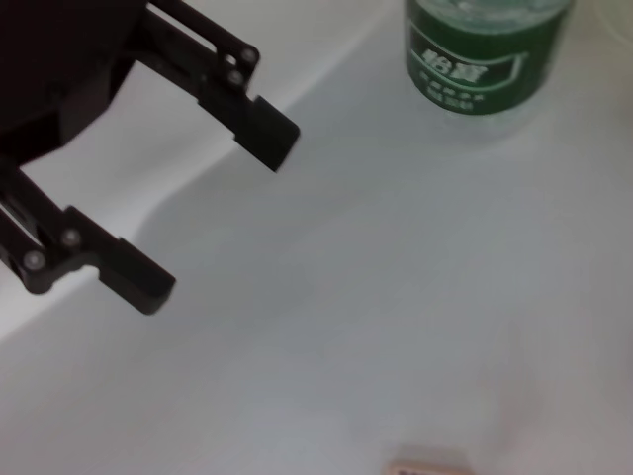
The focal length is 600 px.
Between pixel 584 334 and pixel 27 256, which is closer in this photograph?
pixel 27 256

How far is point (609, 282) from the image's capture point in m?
0.24

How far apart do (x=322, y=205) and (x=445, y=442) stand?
0.11 meters

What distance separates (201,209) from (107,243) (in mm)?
132

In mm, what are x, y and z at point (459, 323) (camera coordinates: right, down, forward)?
(55, 34, 243)

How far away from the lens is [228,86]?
18.1 centimetres

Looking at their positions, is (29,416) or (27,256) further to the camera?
(29,416)

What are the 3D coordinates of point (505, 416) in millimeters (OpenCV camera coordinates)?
(70, 68, 231)

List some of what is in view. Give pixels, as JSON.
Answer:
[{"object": "eraser", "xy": [428, 467]}]

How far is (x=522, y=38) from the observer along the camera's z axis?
19.2 cm

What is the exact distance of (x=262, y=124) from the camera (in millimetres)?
188

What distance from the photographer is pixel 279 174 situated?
10.79 inches

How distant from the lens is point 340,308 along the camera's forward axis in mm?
252

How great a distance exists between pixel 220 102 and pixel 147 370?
12.9cm

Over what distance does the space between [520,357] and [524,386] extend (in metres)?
0.01

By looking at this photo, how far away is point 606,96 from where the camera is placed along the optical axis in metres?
0.26

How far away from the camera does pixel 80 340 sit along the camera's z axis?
26.5 cm
